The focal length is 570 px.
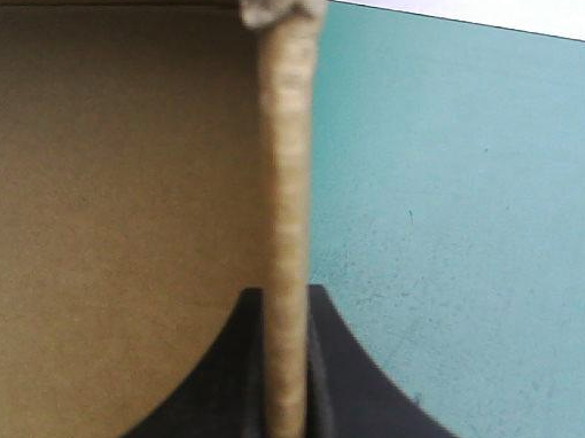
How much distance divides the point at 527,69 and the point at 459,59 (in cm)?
6.0

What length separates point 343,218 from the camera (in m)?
0.482

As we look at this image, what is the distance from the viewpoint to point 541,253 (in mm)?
452

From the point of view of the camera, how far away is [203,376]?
0.086m

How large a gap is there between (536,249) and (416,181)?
0.106 m

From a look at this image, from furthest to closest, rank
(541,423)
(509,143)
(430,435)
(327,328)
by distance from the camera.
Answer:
(509,143), (541,423), (327,328), (430,435)

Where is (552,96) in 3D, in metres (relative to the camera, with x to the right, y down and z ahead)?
(0.230, -0.109, 0.507)

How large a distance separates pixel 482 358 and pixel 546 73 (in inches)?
10.49

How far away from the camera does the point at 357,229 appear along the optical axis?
476 millimetres

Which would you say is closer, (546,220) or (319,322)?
(319,322)

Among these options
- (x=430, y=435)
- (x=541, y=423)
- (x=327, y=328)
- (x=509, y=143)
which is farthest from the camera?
(x=509, y=143)

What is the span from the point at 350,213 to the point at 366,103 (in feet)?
0.375

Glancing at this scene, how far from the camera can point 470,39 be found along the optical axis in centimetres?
54.3

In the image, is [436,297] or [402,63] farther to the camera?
[402,63]

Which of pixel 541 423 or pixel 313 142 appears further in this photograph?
pixel 313 142

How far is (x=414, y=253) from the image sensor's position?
0.463 meters

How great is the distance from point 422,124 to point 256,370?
454 mm

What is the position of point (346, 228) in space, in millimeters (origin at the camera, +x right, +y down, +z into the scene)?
(46, 8, 478)

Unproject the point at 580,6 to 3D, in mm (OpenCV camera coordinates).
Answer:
(276, -204, 542)

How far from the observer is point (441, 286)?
0.450 m

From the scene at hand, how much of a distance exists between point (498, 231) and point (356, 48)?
8.83 inches

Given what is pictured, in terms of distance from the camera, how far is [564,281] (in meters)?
0.442

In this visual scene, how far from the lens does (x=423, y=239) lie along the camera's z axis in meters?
0.467
